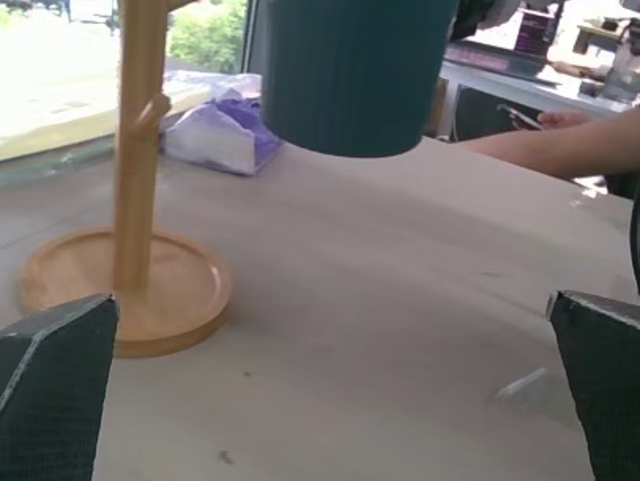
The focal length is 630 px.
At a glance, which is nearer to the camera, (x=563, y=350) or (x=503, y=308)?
(x=563, y=350)

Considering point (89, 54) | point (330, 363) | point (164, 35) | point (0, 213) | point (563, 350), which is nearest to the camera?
point (563, 350)

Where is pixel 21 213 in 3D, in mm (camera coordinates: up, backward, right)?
(19, -426, -210)

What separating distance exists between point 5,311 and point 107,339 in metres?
0.276

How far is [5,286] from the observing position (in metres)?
0.348

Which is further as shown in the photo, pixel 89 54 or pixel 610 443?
pixel 89 54

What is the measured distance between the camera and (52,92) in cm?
57.7

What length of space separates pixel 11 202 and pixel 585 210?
53.0cm

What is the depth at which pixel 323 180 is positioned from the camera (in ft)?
1.936

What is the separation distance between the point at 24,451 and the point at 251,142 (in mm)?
484

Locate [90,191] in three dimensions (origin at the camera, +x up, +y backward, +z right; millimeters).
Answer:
(38, -478, -179)

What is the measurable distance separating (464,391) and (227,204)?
25.1 centimetres

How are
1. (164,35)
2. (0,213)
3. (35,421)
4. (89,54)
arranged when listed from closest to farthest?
(35,421)
(164,35)
(0,213)
(89,54)

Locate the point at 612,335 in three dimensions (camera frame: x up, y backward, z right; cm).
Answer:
(-1.3, -8.6, 3.9)

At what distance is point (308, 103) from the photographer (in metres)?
0.293

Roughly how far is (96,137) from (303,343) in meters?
0.284

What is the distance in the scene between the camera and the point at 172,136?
21.41 inches

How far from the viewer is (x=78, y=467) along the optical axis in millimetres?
78

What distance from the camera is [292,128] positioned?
305 millimetres

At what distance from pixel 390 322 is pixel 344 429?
0.107 metres

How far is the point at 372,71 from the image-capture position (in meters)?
0.280

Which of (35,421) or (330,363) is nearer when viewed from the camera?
(35,421)

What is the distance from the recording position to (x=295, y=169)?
60.1 cm
